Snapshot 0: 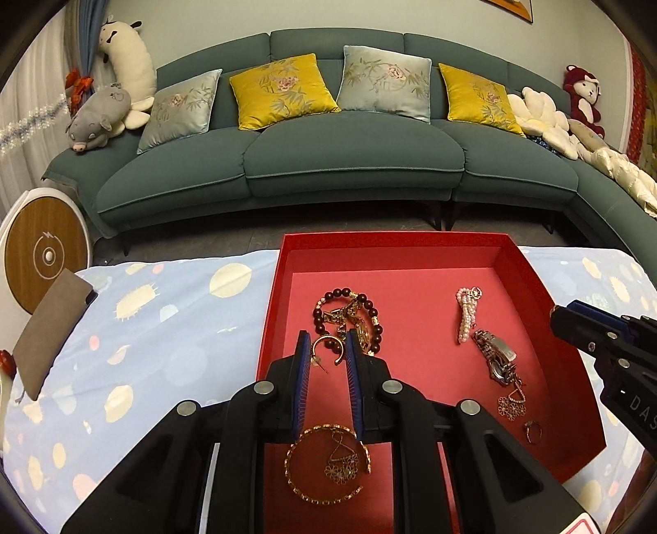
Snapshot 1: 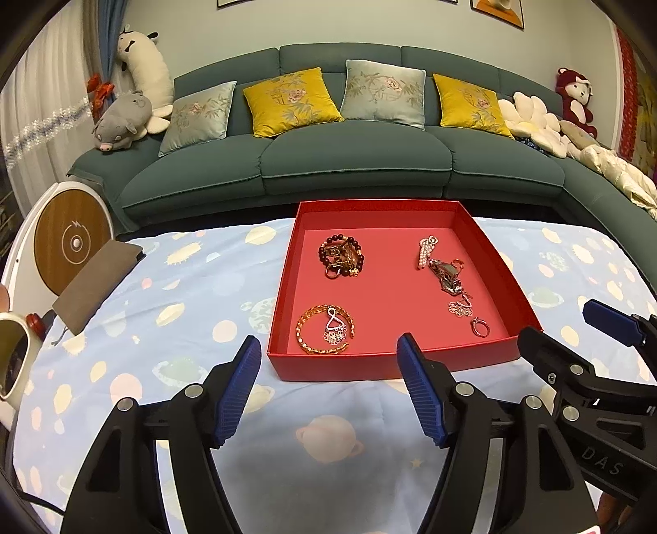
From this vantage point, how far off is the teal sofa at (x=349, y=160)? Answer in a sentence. The camera is 80.8 cm from the teal sofa at (x=349, y=160).
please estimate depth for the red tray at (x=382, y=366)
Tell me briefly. 18.6 cm.
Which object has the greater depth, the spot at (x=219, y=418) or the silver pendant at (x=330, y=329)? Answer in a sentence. The silver pendant at (x=330, y=329) is more distant.
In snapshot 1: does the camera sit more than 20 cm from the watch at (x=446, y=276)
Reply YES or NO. YES
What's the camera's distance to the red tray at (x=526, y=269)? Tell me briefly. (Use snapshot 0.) Somewhere near 19.7 cm.
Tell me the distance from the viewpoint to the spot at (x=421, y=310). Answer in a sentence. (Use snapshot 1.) I'd estimate 26.1 cm.
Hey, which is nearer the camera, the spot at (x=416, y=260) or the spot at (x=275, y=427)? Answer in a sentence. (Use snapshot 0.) It's the spot at (x=275, y=427).
